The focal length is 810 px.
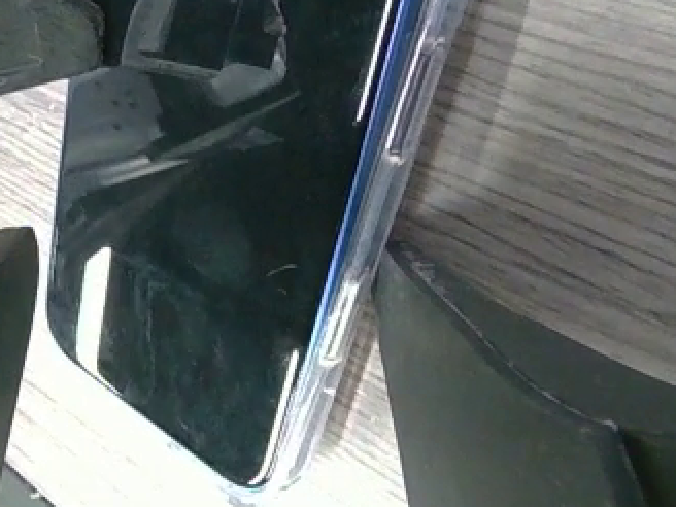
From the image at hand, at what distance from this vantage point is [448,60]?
13.7cm

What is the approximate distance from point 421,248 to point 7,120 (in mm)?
120

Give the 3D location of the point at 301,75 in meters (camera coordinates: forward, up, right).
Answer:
(0.131, 0.029, -0.006)

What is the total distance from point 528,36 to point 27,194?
13.8 cm

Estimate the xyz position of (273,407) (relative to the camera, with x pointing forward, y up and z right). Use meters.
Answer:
(0.157, -0.029, -0.013)

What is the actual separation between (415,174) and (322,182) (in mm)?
20

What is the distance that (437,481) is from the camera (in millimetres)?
114

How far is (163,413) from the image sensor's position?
174mm

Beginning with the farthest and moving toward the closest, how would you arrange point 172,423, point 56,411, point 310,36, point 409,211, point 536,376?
point 56,411 > point 172,423 > point 409,211 > point 310,36 > point 536,376

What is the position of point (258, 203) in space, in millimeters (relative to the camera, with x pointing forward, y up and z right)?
(144, 9, -14)

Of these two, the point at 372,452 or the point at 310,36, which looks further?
the point at 372,452

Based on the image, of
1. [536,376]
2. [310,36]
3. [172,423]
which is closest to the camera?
[536,376]

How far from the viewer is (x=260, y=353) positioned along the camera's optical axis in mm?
154

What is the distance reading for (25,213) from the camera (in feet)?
0.690

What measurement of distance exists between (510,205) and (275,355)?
1.97 inches

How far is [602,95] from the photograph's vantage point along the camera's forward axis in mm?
127

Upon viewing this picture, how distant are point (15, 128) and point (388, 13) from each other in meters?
0.123

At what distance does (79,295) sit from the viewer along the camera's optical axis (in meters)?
0.179

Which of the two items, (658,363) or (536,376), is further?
(658,363)

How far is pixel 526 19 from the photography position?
5.09 inches

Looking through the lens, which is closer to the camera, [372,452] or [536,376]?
[536,376]

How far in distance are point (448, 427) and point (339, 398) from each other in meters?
0.067

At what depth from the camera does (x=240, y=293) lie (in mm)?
153
